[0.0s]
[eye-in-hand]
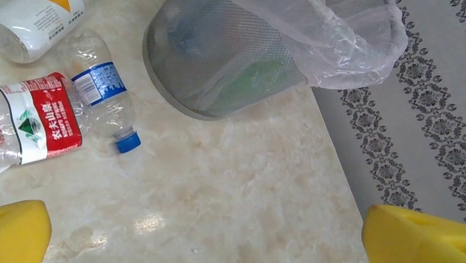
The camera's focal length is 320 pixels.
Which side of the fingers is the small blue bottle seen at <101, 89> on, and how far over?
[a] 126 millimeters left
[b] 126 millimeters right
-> [a] 126 millimeters left
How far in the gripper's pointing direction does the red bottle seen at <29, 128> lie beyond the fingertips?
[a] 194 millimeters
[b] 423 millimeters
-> [a] 194 millimeters
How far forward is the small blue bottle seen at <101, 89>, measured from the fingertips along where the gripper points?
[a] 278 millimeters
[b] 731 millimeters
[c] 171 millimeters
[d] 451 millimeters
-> [a] 278 millimeters
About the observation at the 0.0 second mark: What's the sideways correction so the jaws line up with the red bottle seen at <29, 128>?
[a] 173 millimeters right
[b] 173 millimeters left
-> [b] 173 millimeters left
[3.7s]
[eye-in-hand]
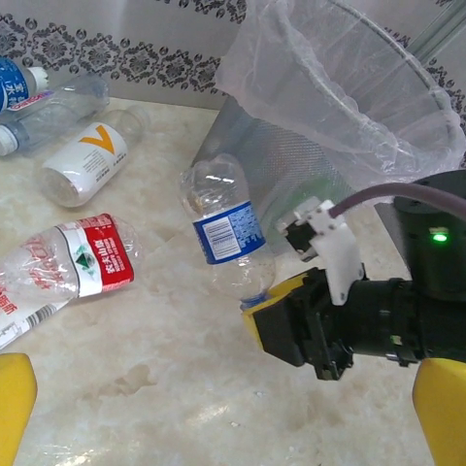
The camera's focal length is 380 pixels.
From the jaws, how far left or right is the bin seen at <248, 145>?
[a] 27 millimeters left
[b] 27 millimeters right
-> [b] 27 millimeters right
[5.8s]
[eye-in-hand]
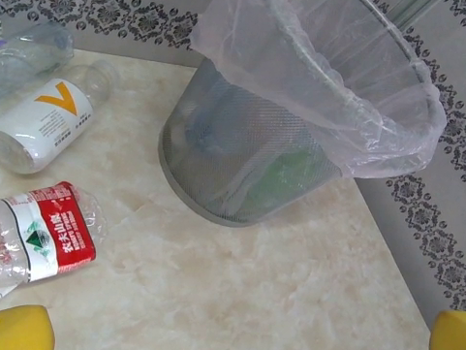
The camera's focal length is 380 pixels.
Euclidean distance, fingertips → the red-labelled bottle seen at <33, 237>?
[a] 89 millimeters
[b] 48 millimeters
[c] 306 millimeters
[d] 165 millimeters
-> [c] 306 millimeters
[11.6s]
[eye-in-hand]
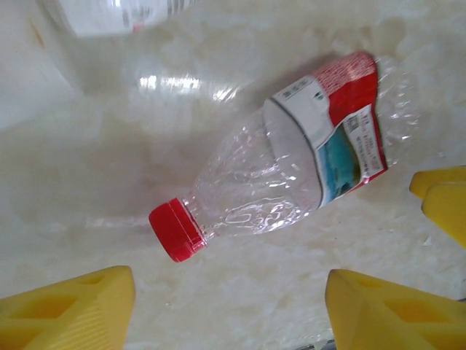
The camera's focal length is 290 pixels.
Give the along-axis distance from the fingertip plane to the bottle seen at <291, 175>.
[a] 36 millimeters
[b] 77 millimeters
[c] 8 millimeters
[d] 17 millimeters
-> [b] 77 millimeters
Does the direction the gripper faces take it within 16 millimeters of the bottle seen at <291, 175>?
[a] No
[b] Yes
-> [a] No
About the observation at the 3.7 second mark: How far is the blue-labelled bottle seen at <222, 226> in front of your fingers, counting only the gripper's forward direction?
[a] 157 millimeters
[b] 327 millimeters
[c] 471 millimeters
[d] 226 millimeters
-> [d] 226 millimeters
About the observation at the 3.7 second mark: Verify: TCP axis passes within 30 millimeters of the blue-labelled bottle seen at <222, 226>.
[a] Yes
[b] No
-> [b] No
